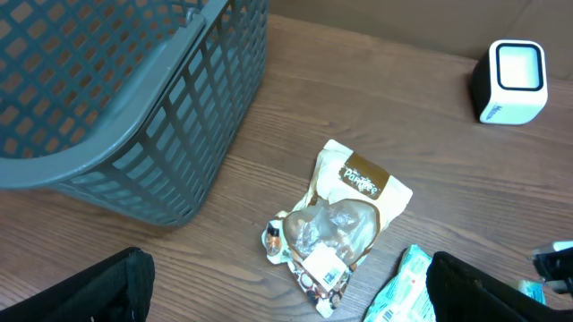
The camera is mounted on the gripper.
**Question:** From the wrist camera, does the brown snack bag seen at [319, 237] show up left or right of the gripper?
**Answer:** right

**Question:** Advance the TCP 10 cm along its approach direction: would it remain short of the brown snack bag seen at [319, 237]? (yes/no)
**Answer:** yes

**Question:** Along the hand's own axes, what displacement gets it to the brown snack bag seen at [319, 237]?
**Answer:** right: 4.2 cm; down: 19.0 cm; forward: 23.5 cm

